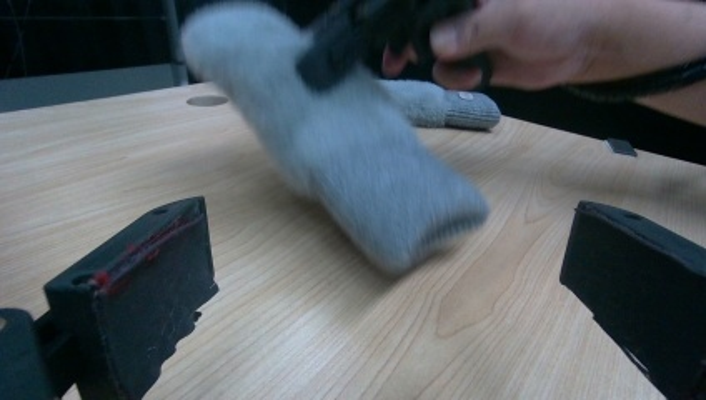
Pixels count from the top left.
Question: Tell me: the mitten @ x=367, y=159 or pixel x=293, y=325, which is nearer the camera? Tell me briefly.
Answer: Pixel x=293, y=325 sits closer.

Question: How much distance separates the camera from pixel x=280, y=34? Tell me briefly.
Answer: It's about 19.8cm away.

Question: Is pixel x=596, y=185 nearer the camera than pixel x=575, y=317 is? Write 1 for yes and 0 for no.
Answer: 0

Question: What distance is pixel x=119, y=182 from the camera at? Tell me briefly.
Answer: The camera is 26.3cm from pixel x=119, y=182.

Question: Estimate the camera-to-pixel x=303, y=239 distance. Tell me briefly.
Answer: It's 21.7cm away.

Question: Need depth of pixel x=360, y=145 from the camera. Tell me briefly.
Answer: Approximately 19.2cm.

